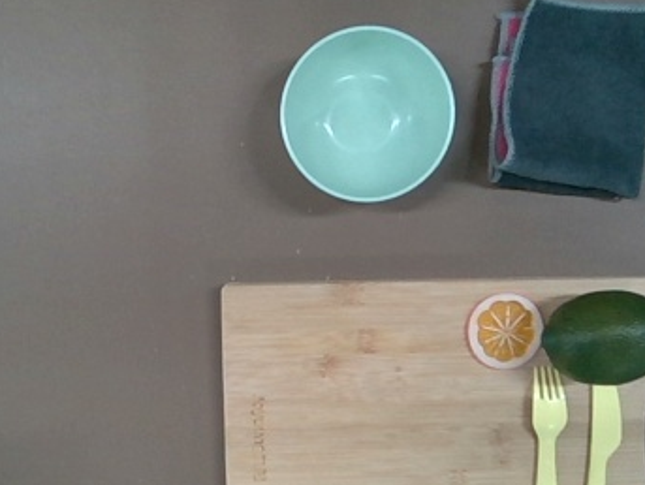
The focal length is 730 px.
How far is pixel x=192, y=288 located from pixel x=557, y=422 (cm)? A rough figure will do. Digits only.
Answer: 30
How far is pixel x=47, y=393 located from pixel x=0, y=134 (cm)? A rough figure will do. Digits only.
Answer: 21
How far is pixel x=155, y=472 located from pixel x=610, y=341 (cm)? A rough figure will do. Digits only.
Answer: 36
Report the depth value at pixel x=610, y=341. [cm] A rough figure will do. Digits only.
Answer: 51
